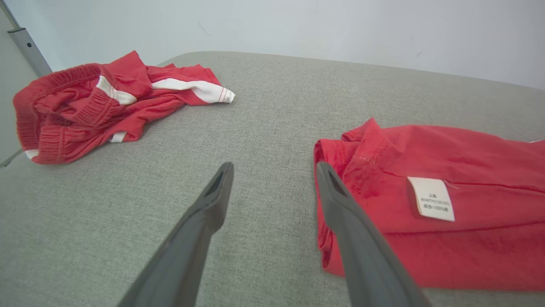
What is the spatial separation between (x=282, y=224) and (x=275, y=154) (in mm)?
71

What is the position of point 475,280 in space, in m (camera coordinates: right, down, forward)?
(0.132, 0.077, 0.127)

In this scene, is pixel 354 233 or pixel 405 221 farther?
pixel 405 221

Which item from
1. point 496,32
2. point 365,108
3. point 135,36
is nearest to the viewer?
point 365,108

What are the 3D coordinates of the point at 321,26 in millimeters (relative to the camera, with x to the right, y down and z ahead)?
(123, -346, 514)

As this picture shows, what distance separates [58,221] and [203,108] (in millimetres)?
174

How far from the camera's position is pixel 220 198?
3.30 inches

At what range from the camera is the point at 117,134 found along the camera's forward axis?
0.684ft

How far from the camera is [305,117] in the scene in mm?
237

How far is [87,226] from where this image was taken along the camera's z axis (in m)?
0.163

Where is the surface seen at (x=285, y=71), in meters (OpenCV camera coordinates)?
(0.019, -0.151, 0.337)

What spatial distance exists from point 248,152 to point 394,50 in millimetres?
545

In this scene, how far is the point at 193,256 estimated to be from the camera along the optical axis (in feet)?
0.212

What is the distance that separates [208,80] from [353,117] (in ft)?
0.678

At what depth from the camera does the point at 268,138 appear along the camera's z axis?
0.702 ft

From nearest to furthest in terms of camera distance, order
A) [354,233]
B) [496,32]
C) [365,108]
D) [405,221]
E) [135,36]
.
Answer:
[354,233], [405,221], [365,108], [496,32], [135,36]

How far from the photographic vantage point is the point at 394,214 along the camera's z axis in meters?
0.140

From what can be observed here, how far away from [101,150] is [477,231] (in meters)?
0.334

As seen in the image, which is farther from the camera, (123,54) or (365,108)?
(123,54)

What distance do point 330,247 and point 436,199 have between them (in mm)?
84

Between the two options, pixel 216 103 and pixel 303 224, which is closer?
pixel 303 224

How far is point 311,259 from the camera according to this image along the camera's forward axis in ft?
0.473

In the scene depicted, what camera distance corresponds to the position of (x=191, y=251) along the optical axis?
0.065 metres
